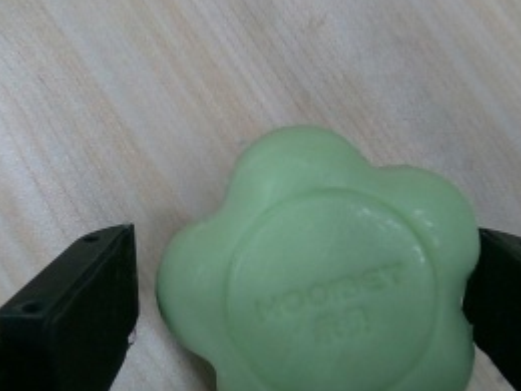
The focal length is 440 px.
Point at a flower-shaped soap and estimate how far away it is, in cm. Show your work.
Position in the image: (313, 279)
Endpoints: (159, 283), (459, 299)
Span in pixels = √((459 - 159)² + (299 - 283)²) = 300 px
True span ≈ 5.7 cm
Distance = focal length · true span / span in pixels = 440 · 5.7 / 300 = 8.4 cm
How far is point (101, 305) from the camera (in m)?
0.076
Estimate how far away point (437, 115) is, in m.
0.115
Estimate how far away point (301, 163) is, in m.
0.081
